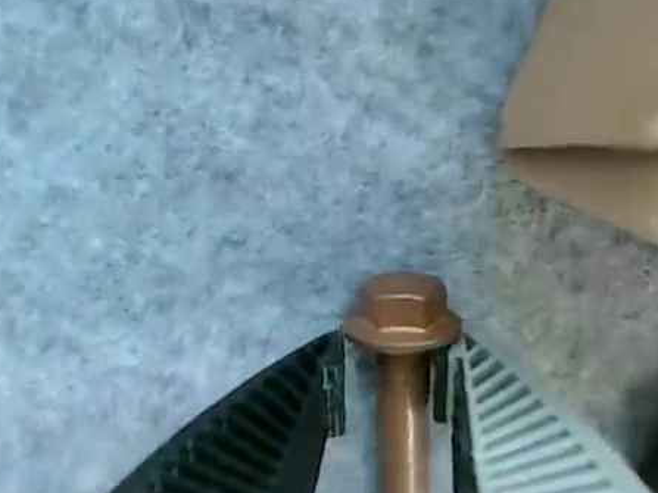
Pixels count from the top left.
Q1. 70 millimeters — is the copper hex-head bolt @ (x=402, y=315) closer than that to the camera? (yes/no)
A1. no

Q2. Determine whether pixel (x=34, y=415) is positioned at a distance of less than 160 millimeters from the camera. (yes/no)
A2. yes

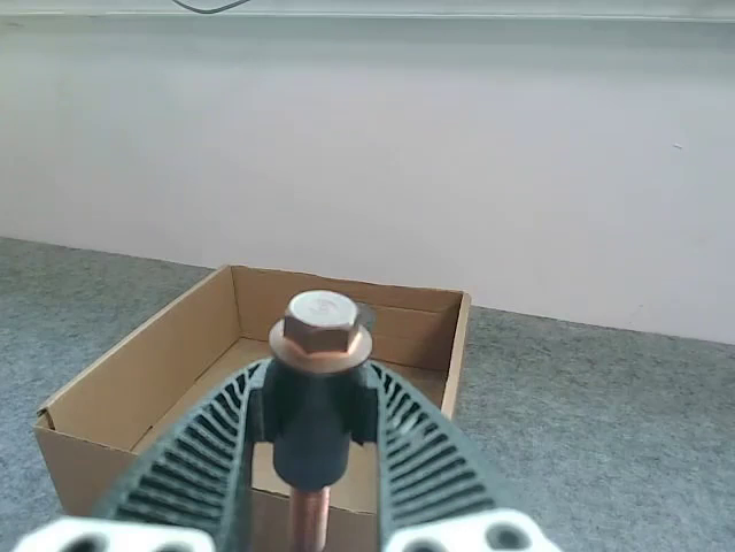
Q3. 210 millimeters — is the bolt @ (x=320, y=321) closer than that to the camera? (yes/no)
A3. yes

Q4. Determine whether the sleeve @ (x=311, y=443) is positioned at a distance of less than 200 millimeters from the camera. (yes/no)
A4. yes

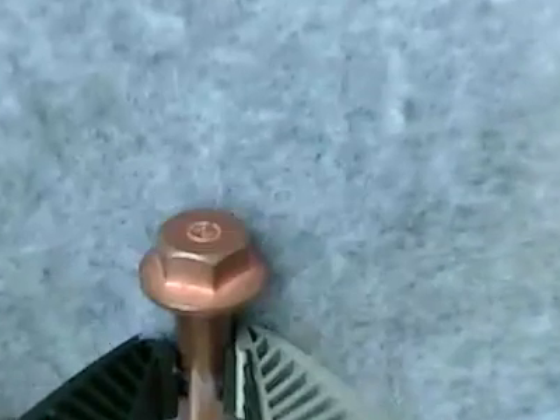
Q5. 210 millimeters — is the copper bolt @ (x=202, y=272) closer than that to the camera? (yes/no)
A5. yes

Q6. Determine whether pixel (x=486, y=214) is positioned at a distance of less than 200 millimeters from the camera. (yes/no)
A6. yes

